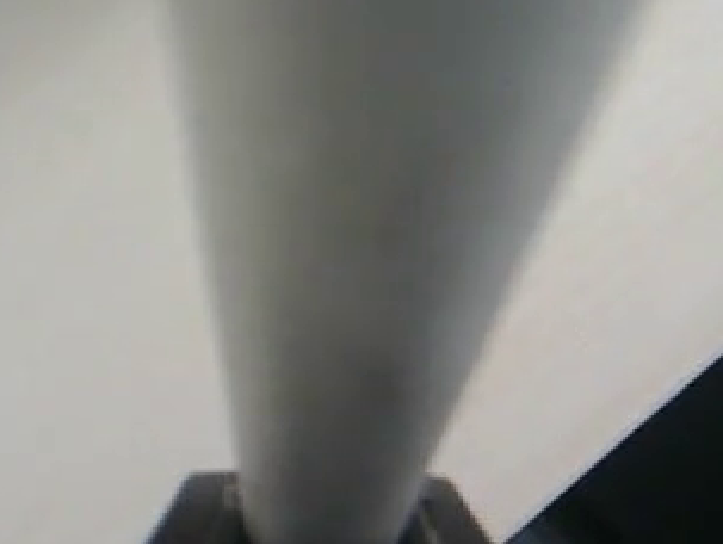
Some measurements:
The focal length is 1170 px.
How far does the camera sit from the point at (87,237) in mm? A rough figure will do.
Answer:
Around 282 millimetres
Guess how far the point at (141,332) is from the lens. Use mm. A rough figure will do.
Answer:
Around 287 millimetres
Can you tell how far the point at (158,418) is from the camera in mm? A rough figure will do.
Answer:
Around 291 millimetres
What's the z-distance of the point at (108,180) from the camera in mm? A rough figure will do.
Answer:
Around 280 millimetres
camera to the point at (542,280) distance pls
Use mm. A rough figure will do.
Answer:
Around 296 millimetres
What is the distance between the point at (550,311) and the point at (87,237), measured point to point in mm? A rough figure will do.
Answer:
Around 116 millimetres
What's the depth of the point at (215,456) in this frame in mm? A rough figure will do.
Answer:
Around 295 millimetres
